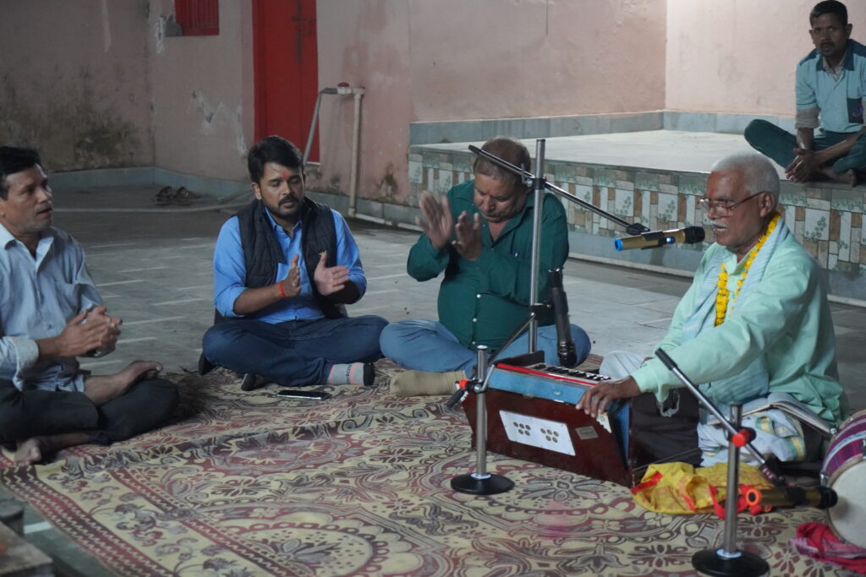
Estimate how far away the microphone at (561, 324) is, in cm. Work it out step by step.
Edges: (555, 269), (569, 367)
Actual span across the line of sight: about 28.8 cm
Apparent span = sqrt((569 - 555)^2 + (367 - 269)^2) = 99 px
Focal length: about 1160 px
Distance = focal length * actual span / apparent span = 1160 * 28.8 / 99 = 337.5 cm
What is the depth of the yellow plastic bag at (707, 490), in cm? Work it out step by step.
Edges: (636, 485), (766, 487)
Actual span across the line of sight: about 36.6 cm
Apparent span = sqrt((766 - 636)^2 + (487 - 485)^2) = 130 px
Distance = focal length * actual span / apparent span = 1160 * 36.6 / 130 = 326.6 cm
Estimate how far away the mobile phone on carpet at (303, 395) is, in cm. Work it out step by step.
Edges: (276, 393), (330, 396)
Actual span across the line of sight: about 20.8 cm
Apparent span = sqrt((330 - 276)^2 + (396 - 393)^2) = 54 px
Distance = focal length * actual span / apparent span = 1160 * 20.8 / 54 = 446.8 cm
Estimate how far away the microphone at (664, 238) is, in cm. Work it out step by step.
Edges: (613, 243), (705, 233)
Actual span across the line of sight: about 24.1 cm
Apparent span = sqrt((705 - 613)^2 + (243 - 233)^2) = 93 px
Distance = focal length * actual span / apparent span = 1160 * 24.1 / 93 = 300.6 cm
